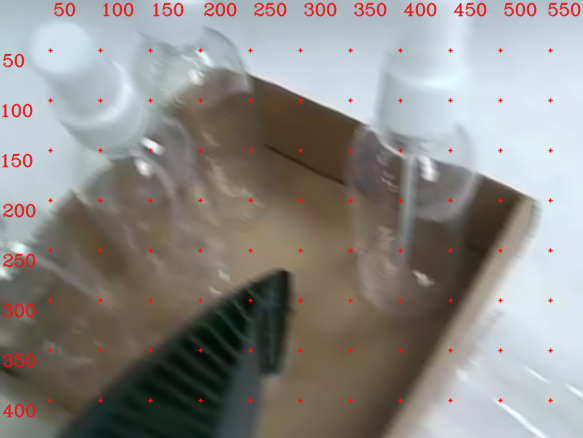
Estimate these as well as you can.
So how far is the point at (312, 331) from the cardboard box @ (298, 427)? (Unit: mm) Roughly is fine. 41 mm
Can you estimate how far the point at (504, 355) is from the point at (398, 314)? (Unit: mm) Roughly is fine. 46 mm
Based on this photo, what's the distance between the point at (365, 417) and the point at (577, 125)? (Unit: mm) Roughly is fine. 187 mm
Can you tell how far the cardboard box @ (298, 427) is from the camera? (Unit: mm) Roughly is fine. 256 mm
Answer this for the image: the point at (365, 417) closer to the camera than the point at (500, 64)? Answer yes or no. yes
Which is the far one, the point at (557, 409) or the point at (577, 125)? the point at (577, 125)
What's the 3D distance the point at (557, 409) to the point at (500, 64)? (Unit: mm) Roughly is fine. 195 mm
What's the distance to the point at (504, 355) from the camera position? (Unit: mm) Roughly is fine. 256 mm
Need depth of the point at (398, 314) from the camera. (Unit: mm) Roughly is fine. 269 mm
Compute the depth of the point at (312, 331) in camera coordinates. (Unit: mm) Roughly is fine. 277 mm
